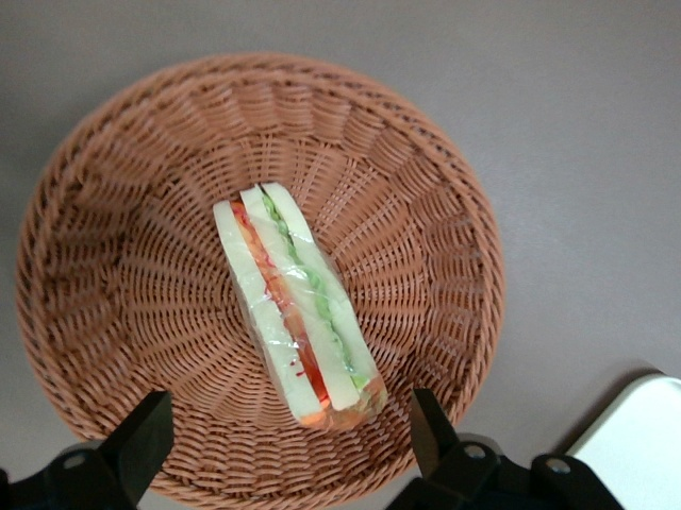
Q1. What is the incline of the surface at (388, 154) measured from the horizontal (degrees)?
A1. 60 deg

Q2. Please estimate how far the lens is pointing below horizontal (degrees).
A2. 77 deg

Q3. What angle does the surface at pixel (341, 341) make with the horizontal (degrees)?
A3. 53 deg

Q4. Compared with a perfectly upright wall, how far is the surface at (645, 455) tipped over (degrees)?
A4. 86 deg

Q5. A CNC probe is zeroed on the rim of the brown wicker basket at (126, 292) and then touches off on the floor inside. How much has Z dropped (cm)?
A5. 4.1 cm

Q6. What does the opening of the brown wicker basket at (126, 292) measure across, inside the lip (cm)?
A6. 27.1 cm

